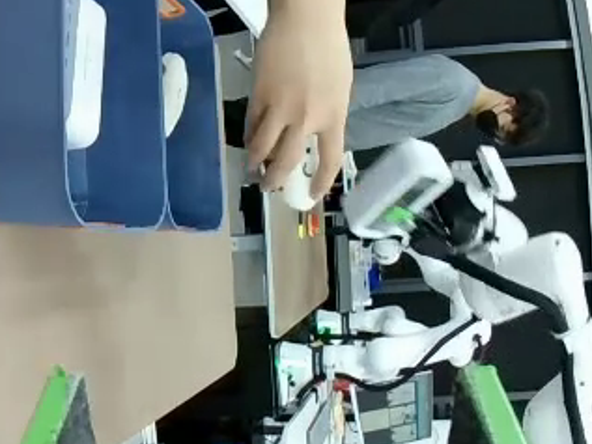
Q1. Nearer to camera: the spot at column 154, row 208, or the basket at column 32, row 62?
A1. The basket at column 32, row 62.

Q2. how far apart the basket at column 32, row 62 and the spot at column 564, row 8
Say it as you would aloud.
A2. Four thousand three hundred three millimetres.

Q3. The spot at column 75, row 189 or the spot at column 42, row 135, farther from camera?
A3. The spot at column 75, row 189.

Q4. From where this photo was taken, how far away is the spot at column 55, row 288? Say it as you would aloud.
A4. Six hundred four millimetres.

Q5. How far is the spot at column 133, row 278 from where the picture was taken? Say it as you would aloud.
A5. Seven hundred eighty-four millimetres.

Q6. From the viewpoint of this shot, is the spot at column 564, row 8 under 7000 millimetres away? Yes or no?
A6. Yes.

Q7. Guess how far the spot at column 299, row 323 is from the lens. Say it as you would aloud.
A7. Two thousand five hundred twenty-two millimetres.

